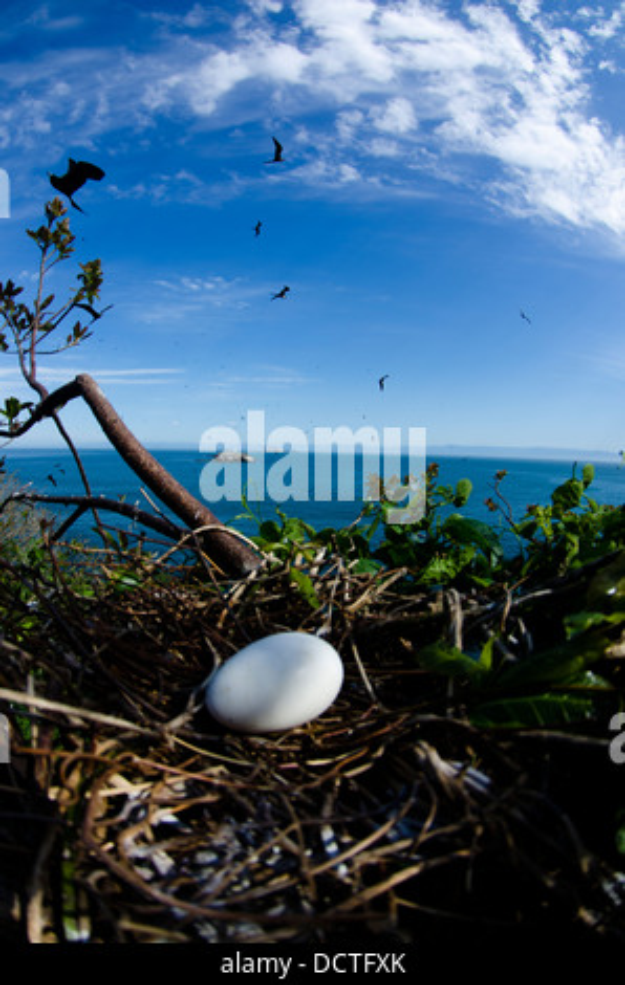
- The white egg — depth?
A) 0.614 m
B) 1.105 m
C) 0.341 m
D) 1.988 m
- C) 0.341 m
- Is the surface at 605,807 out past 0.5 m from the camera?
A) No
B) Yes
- A) No
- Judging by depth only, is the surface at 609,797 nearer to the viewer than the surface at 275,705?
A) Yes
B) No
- A) Yes
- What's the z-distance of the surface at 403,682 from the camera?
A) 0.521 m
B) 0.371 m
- B) 0.371 m
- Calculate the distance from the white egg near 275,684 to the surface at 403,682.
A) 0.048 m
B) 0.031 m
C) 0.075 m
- C) 0.075 m
